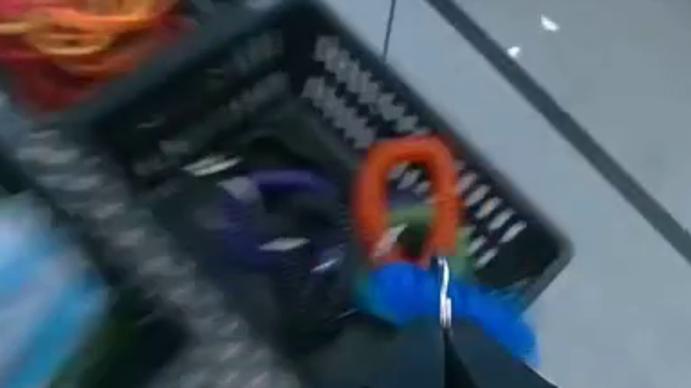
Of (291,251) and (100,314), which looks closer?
(100,314)

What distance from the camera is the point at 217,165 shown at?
261 mm

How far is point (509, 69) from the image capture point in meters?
1.586

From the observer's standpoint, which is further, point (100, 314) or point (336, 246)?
point (336, 246)

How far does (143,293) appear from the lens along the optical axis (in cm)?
18.9

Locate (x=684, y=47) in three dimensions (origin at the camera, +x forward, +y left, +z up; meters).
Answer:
(1.752, -1.045, 0.450)

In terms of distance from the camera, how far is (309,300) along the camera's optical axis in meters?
0.229

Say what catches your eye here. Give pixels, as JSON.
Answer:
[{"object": "blue rubber band", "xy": [424, 300]}]

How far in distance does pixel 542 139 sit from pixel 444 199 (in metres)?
1.367

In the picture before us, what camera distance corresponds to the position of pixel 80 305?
161 mm

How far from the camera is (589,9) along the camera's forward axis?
1.745m

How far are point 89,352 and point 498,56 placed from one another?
61.66 inches

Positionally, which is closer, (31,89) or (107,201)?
(107,201)

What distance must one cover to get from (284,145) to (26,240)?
132mm

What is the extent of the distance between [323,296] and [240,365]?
0.041 m

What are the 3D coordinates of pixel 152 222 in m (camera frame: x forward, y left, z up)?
(0.198, 0.063, -0.010)

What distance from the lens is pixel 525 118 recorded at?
151.8 cm

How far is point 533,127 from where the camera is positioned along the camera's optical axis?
150.9 cm
